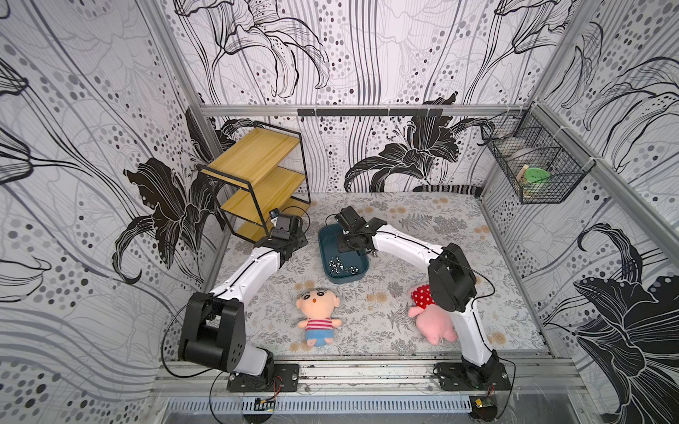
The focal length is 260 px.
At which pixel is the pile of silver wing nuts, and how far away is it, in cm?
(336, 266), 97.9 cm
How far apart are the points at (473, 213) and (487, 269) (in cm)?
28.5
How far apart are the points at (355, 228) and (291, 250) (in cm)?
19.4
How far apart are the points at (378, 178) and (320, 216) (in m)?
0.327
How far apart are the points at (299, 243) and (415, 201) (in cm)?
62.5
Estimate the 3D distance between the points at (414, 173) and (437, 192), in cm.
15.8
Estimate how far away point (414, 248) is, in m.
0.599
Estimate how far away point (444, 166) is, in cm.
116.8
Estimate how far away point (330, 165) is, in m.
1.156
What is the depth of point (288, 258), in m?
0.659
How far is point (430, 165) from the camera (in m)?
1.167
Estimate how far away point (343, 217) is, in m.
0.761
